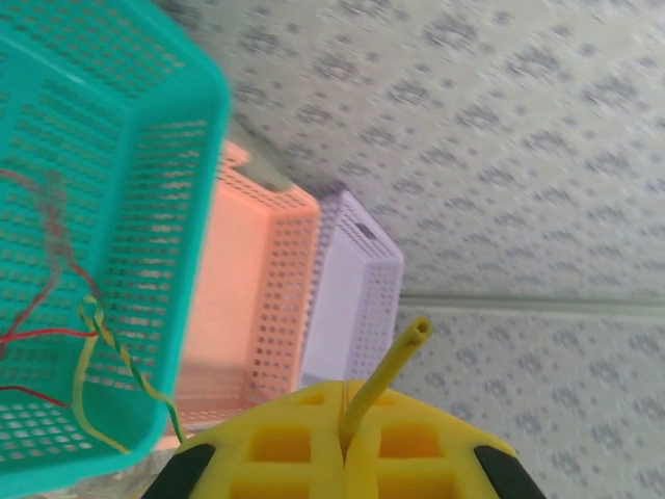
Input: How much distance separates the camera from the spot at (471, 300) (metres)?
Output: The spot at (471, 300) sits about 0.941 m away.
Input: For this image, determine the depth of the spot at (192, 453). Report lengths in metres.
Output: Depth: 0.062 m.
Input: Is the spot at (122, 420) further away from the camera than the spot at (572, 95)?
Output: no
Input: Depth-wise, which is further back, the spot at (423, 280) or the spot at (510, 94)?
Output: The spot at (423, 280) is further away.
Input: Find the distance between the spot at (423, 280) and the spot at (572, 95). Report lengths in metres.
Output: I get 0.574 m.
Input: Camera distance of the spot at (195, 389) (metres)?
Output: It's roughly 0.475 m from the lens.
